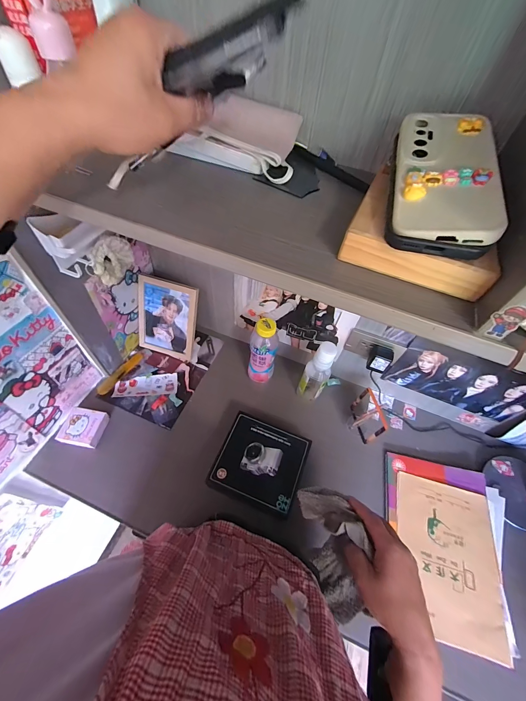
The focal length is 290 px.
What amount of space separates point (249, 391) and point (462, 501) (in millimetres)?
566

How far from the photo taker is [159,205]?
1.185 ft

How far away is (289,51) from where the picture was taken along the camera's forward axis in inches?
12.97

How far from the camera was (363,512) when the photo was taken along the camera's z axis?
410mm

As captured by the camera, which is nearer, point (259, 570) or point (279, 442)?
point (259, 570)

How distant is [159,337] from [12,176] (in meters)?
0.594

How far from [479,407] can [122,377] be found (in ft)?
2.844

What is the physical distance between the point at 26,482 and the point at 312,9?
0.992 metres

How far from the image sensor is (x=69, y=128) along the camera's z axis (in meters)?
0.187

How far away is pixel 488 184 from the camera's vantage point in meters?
0.232

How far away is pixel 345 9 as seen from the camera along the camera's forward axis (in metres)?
0.296

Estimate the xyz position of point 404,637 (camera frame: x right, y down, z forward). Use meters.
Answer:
(0.149, 0.303, 0.304)

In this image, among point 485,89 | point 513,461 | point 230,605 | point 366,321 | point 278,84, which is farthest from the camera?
point 513,461

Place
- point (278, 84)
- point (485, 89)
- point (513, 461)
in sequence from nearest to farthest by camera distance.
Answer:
1. point (485, 89)
2. point (278, 84)
3. point (513, 461)

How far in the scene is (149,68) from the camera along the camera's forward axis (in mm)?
198

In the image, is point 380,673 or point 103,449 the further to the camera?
point 103,449

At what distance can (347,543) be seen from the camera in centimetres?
39.7

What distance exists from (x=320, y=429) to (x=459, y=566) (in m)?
0.366

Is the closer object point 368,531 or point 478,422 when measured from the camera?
point 368,531

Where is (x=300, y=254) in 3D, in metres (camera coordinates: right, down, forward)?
(0.052, -0.133, 0.397)

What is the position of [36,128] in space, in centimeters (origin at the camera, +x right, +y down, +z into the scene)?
(-13.9, -13.6, 17.7)

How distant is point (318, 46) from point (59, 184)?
0.322m

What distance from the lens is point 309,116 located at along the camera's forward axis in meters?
0.374
